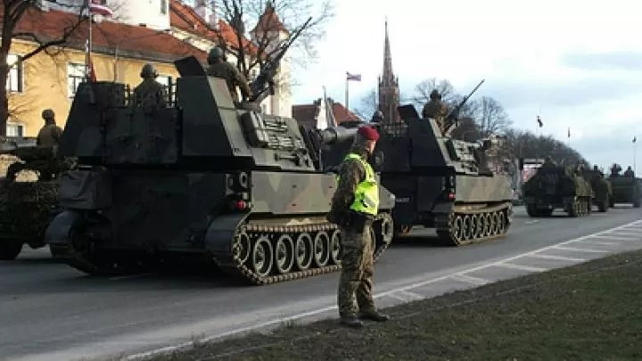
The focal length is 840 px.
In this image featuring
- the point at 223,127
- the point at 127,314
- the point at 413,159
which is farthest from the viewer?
the point at 413,159

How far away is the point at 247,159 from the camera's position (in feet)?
40.9

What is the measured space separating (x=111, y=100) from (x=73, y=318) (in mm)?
4662

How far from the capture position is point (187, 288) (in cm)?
1188

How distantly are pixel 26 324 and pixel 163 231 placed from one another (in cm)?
384

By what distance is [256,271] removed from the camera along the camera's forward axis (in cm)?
1212

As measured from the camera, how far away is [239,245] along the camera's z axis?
11.7 m

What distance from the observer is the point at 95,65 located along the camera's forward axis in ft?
161

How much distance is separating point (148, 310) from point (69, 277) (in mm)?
3767

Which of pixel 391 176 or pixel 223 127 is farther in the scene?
pixel 391 176

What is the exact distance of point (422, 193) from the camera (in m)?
20.0

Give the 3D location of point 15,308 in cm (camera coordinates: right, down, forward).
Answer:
(-359, 151, 985)

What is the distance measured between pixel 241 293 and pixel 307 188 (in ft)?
9.14

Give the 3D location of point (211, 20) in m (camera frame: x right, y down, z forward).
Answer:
(-6.47, -9.51, 49.62)

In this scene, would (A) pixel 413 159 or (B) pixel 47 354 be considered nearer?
(B) pixel 47 354

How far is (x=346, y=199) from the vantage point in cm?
793

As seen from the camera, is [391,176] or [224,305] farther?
[391,176]

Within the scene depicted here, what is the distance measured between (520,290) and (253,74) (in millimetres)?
40155

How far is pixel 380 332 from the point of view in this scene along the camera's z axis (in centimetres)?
762

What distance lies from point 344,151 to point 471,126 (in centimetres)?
6013

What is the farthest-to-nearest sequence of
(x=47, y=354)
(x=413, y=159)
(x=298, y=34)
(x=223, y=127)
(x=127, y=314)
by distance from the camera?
1. (x=298, y=34)
2. (x=413, y=159)
3. (x=223, y=127)
4. (x=127, y=314)
5. (x=47, y=354)

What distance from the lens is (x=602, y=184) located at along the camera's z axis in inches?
1614

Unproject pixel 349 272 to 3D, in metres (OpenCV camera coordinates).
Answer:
(0.28, 0.88, 7.99)
